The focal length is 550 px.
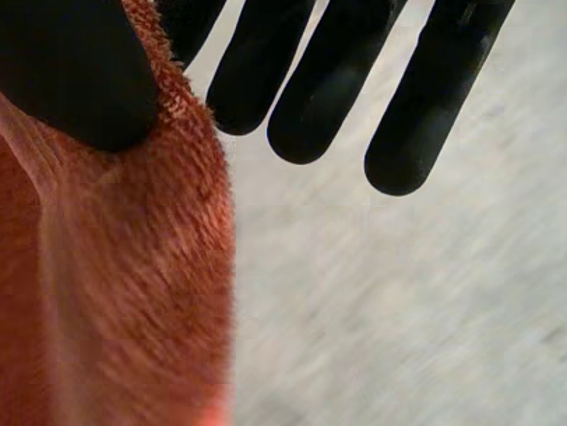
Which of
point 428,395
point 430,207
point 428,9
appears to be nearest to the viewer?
point 428,395

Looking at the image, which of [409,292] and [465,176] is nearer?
[409,292]

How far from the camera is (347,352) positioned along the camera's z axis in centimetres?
57.2

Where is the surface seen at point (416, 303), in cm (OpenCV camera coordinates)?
(14.3, 9.7, 61.9)

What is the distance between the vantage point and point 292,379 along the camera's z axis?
1.786ft

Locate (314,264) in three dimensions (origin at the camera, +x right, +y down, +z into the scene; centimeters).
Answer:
(3.3, 5.5, 60.8)

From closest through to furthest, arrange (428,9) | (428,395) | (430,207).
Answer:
(428,395), (430,207), (428,9)

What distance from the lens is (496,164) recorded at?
74.5 cm

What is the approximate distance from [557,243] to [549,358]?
15.1 centimetres

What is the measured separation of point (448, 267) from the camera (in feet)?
2.14

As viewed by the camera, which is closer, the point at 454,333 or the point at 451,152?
the point at 454,333

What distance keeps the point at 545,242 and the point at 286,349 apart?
364 mm

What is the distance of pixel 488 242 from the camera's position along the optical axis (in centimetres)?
68.3

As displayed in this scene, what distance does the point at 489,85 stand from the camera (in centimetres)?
81.4

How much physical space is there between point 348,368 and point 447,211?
9.45 inches

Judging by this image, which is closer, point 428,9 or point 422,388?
point 422,388

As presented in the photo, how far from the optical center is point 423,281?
63.4 centimetres

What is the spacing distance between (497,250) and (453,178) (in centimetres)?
10.3

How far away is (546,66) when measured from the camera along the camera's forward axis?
0.87 meters

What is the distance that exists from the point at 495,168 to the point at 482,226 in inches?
3.81

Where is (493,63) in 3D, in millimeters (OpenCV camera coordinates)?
(313, -224, 840)

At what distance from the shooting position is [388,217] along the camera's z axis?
66.2 cm

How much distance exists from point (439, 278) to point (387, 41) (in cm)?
36.3
